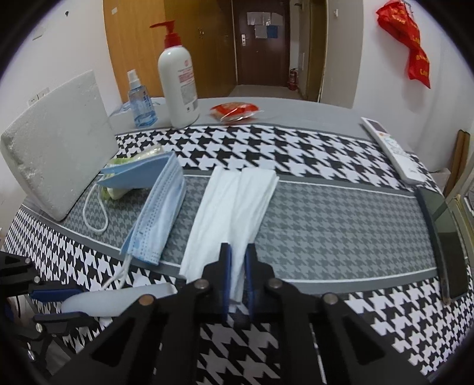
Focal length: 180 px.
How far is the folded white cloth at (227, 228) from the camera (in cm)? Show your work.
Actual size ~ 5.3 cm
Endpoints: (195, 218), (255, 237)
Size in pixels = sqrt((255 - 195)**2 + (237 - 218)**2) = 63 px
Depth = focal length * actual size / size in pixels = 180 * 5.3 / 63 = 15.1 cm
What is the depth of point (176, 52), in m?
0.195
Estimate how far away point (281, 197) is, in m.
0.174
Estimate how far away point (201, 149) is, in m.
0.238
